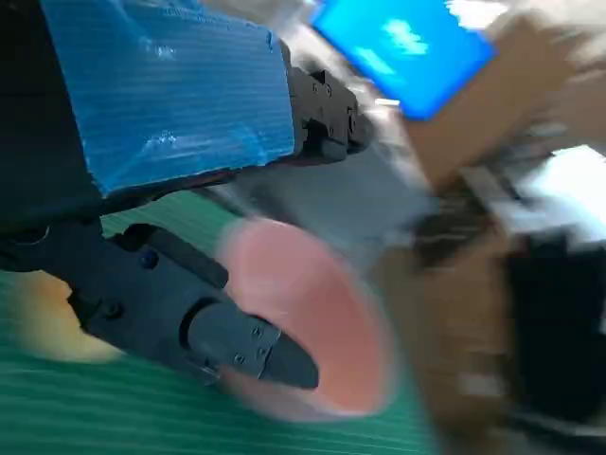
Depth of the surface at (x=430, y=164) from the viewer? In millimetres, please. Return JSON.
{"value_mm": 3273}
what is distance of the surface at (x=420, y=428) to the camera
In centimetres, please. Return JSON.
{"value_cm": 49.3}
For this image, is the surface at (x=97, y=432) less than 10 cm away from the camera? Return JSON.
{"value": false}
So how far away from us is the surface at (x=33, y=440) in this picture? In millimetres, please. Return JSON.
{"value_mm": 214}
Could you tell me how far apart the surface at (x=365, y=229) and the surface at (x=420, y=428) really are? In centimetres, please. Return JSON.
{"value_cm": 90.3}
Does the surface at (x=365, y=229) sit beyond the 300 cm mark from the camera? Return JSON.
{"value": false}
